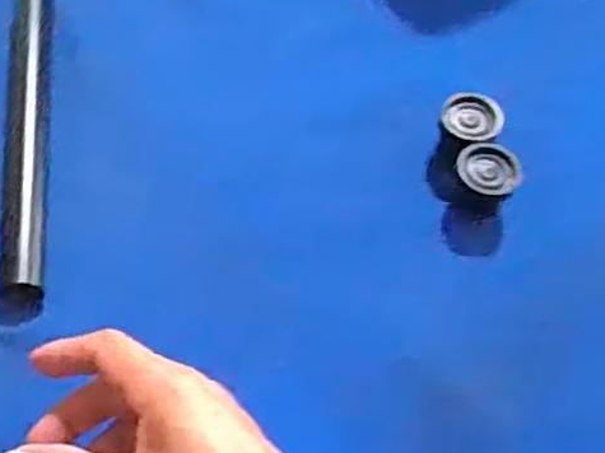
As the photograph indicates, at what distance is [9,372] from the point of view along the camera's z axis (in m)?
0.444

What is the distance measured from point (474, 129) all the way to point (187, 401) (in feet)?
0.847

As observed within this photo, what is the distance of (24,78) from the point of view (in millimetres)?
513

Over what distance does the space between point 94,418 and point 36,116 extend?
20.4 cm

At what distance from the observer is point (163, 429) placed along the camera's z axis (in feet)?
1.065

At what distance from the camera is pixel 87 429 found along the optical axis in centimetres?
38.2

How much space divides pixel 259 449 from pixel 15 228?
215mm

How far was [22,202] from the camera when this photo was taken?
47.0 centimetres

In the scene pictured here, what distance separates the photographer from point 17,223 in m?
0.464

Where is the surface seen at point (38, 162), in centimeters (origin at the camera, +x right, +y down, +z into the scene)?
(-15.4, -3.8, 48.7)

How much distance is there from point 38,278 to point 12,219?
0.128 feet

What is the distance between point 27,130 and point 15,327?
11.9cm

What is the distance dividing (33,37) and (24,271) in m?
0.163

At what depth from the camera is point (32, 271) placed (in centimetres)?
45.6

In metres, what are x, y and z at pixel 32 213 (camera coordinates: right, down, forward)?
(-0.152, -0.008, 0.470)

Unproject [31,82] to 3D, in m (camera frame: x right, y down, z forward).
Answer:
(-0.165, -0.088, 0.511)

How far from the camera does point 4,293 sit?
17.96 inches

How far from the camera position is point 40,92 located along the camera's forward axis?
1.683 ft
